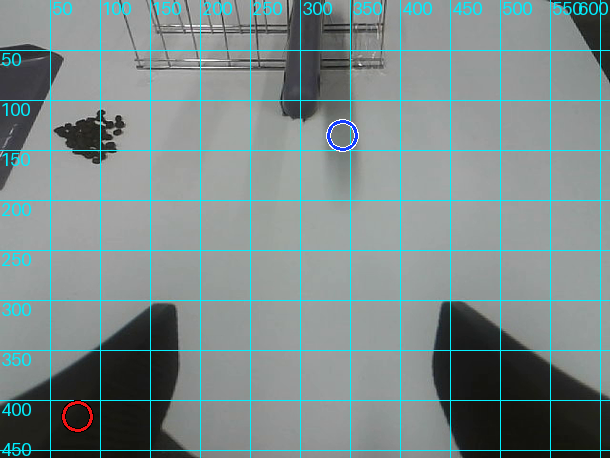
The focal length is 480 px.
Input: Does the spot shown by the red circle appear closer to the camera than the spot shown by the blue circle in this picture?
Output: yes
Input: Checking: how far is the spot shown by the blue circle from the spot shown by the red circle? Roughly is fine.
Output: 45 centimeters
